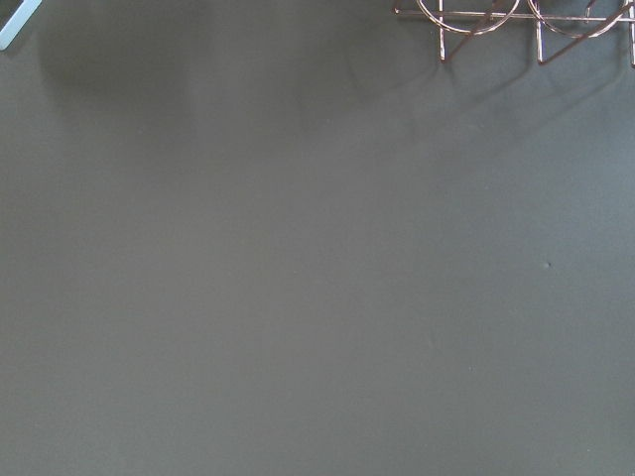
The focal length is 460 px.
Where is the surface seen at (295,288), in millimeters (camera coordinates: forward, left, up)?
(390, 19, -40)

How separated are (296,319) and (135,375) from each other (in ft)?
0.455

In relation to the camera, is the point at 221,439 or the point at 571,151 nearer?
the point at 221,439

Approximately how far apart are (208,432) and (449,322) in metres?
0.224

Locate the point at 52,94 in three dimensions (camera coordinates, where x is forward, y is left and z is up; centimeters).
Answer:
(37.5, 21.7, 11.9)

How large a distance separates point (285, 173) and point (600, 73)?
0.299 meters

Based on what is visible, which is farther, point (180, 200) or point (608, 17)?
point (608, 17)

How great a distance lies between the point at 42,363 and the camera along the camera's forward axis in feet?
1.221

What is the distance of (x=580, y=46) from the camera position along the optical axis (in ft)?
1.359

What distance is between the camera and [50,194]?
375 millimetres

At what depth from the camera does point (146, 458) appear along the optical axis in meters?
0.378

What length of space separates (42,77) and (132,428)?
0.296m

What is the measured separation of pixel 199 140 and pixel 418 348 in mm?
256

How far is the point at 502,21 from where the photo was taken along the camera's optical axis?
0.396 meters

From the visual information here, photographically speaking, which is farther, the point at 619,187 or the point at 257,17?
the point at 619,187

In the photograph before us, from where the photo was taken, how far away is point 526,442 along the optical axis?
1.329 ft

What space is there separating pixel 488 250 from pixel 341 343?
0.152 meters

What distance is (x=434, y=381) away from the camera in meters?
0.399

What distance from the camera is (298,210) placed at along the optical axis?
1.282 ft

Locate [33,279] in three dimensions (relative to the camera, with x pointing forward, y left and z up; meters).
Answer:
(0.373, 0.230, -0.031)

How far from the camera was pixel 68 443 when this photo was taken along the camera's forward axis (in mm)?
373
